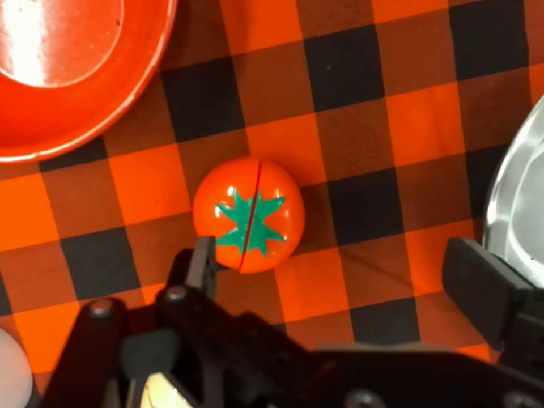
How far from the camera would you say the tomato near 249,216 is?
7.9 in
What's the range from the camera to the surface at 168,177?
9.4 in
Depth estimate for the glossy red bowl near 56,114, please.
8.5 in
